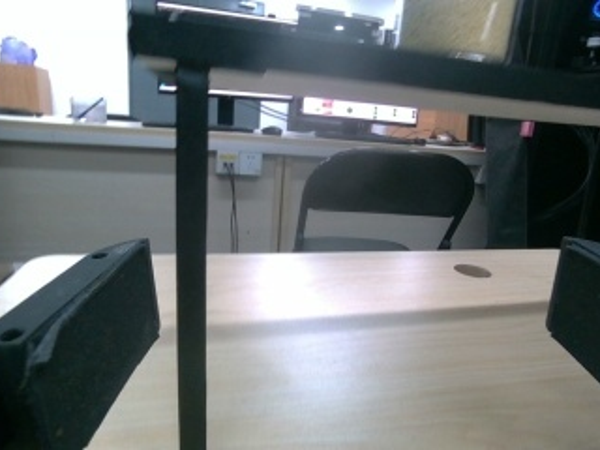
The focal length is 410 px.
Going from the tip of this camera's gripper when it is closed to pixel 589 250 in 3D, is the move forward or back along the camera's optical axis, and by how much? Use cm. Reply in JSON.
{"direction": "back", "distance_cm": 2.8}

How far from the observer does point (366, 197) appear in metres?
1.016

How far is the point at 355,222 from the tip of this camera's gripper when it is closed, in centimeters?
154.3

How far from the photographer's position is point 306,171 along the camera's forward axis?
1.608m

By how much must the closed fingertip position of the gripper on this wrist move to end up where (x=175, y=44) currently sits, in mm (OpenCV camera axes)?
(-58, -74, 36)

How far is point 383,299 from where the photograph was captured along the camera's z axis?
17.45 inches

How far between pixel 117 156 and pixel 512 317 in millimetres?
1347

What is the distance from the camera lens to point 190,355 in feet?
0.599

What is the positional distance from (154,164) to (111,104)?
2.996 metres

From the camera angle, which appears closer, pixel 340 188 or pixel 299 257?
pixel 299 257

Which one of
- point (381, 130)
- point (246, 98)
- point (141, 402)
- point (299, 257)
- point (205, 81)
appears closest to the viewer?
point (205, 81)

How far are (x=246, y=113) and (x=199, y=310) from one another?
183.5 centimetres

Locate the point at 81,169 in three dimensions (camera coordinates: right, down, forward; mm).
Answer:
(-737, -187, 1391)

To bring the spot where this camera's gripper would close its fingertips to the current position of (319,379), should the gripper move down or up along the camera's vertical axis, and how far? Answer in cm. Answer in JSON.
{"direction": "down", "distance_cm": 10.7}

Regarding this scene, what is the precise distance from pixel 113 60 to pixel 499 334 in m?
4.331

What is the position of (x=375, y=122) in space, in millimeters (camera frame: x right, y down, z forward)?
(360, -483, 1912)

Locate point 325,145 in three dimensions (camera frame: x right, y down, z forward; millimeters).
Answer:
(100, -312, 1593)

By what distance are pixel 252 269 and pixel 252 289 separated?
63mm

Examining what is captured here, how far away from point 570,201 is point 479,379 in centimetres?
135.1

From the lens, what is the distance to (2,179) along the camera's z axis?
4.387 feet

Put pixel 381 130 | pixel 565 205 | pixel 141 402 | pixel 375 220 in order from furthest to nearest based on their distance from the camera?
1. pixel 381 130
2. pixel 375 220
3. pixel 565 205
4. pixel 141 402

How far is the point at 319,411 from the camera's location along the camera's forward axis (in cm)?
26.6

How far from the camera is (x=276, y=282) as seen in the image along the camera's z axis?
470mm

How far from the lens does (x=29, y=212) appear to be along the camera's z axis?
1.383 meters

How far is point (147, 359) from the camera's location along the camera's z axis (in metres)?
0.309

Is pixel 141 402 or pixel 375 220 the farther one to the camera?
pixel 375 220

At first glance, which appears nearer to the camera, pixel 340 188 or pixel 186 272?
pixel 186 272
